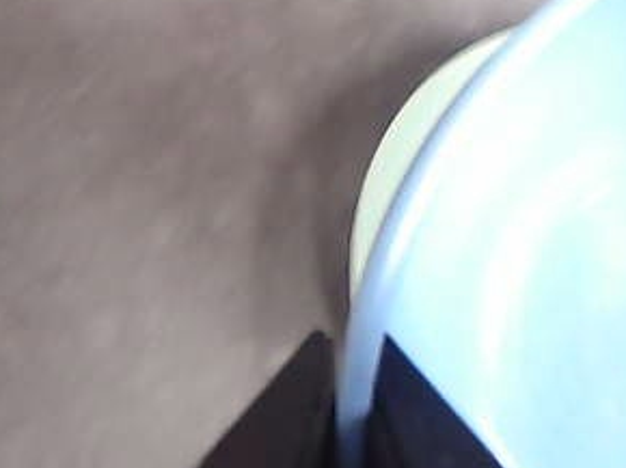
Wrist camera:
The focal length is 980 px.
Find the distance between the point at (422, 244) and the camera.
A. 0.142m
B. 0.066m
A.
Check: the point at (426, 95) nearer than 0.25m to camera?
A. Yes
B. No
B.
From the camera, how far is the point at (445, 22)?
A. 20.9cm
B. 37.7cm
B.
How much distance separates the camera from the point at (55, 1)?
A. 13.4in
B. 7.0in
A.
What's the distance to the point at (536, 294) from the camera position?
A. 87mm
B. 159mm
B.
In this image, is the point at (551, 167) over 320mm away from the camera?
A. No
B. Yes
A.
